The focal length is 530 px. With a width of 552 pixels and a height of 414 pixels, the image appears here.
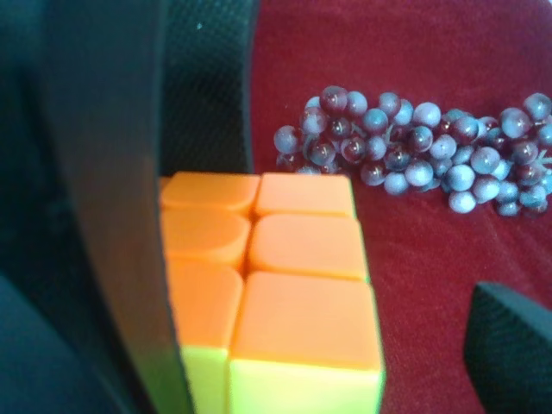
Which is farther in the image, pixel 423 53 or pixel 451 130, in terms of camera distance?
pixel 423 53

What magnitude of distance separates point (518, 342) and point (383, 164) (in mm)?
269

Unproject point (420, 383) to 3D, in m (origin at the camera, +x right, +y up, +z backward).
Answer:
(0.085, -0.101, -0.324)

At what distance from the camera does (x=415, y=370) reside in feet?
1.07

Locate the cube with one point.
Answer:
(285, 285)

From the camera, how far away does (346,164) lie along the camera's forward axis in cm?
36.7

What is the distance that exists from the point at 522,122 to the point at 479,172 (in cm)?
3.9

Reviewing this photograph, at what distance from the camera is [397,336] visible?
1.103 ft

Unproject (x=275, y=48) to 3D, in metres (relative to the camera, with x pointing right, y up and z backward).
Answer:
(-0.004, 0.138, -0.434)

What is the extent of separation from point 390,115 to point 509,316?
0.26 meters

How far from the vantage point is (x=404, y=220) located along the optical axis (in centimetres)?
37.7

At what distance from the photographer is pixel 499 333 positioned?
0.348 ft

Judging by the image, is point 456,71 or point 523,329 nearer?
point 523,329

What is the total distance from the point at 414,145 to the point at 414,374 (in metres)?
0.14

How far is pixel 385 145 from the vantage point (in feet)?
1.17

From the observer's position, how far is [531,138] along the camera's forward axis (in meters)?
0.34

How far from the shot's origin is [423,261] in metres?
0.36
